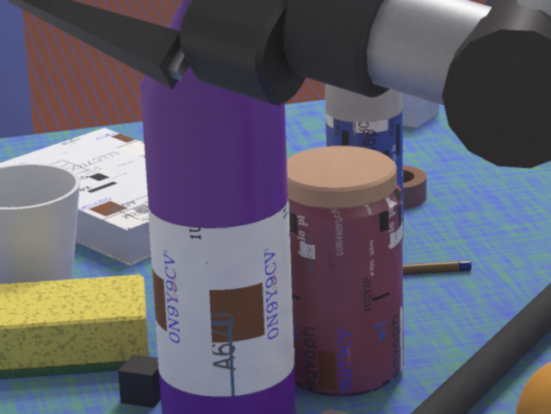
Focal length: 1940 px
- the cube seen at (139, 381) depth estimate: 1.29 meters
- the jar seen at (345, 270) depth from viewpoint: 1.26 meters
- the jar seen at (345, 270) → the surface at (547, 281) length: 0.25 meters
- distance camera to the surface at (380, 36): 0.90 meters
